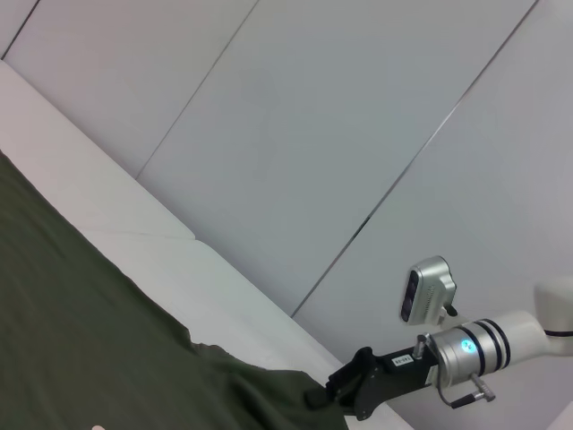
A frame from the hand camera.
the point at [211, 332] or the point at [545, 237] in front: The point at [211, 332].
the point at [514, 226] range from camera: 79 cm.
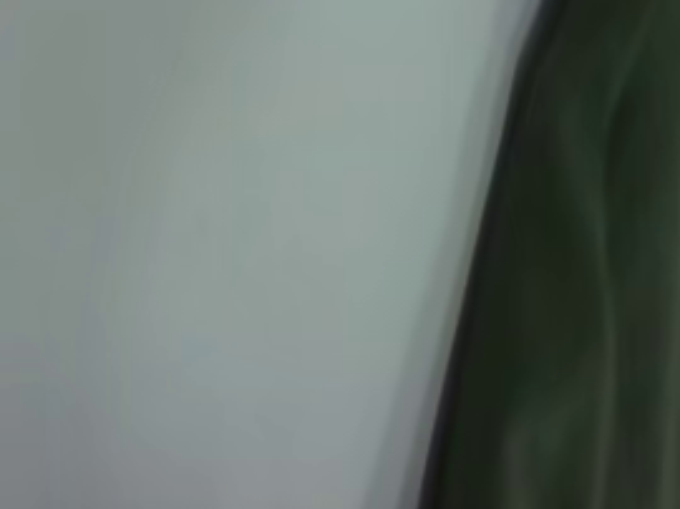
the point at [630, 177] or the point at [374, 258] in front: The point at [374, 258].
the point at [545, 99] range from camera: 22 cm.
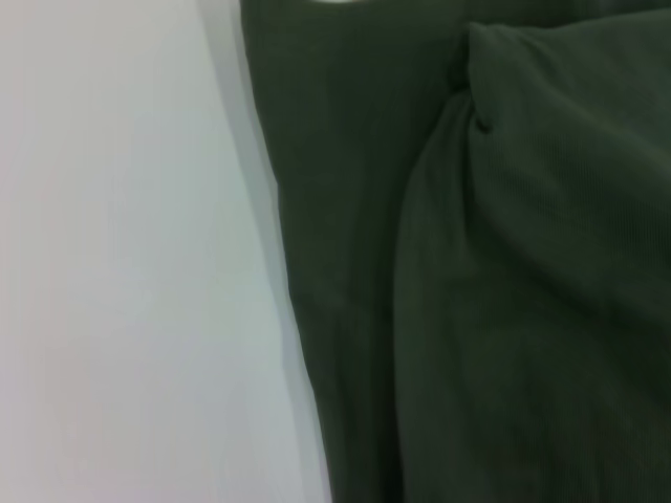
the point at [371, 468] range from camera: 20 cm.
